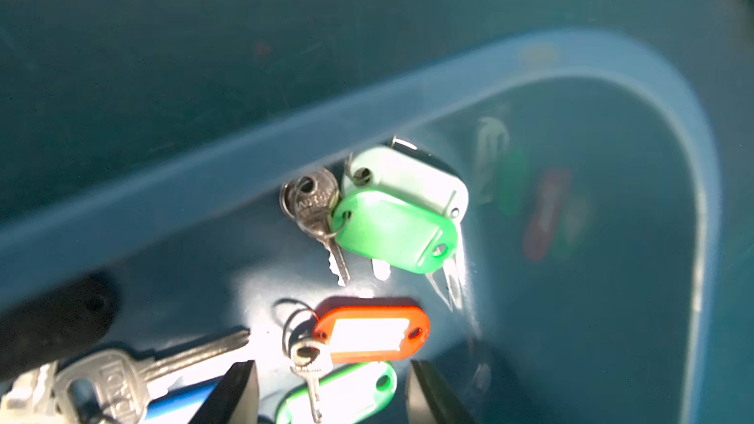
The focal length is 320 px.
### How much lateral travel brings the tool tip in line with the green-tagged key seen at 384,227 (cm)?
It comes to 1.7cm to the right.

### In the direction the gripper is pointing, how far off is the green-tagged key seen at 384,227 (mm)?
That'd be 26mm.

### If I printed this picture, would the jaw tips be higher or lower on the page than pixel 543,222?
The jaw tips are lower in the picture.

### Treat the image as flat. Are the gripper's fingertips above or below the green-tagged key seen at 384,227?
In the image, the gripper's fingertips are below the green-tagged key seen at 384,227.

